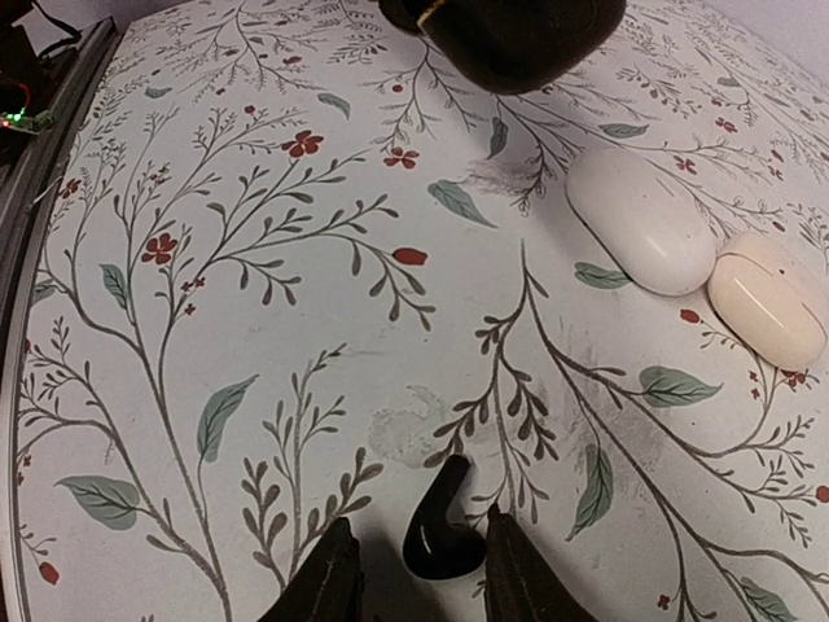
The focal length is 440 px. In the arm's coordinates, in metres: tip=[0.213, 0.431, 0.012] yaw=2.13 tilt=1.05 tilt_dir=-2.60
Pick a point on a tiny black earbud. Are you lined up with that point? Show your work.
Tiny black earbud: pixel (442, 550)
Spot straight below the gripper: (422, 534)
Offset right in the picture ~ 0.005 m
Offset up in the picture ~ -0.004 m
Picture right, in the arm's axes = (cos(yaw), sin(yaw)) = (cos(2.13), sin(2.13)) = (-0.531, 0.848)
Picture up, in the arm's axes = (-sin(yaw), cos(yaw)) = (-0.848, -0.531)
Move = offset right * picture right + offset up * picture up = 0.005 * (-0.531, 0.848) + (-0.004) * (-0.848, -0.531) = (0.001, 0.006) m
Goal = tip + move = (0.213, 0.431) + (0.001, 0.006) = (0.214, 0.437) m
Distance to move = sqrt(0.001**2 + 0.006**2) = 0.006 m
Lined up (within 0.02 m)? 0.006 < 0.02, so yes
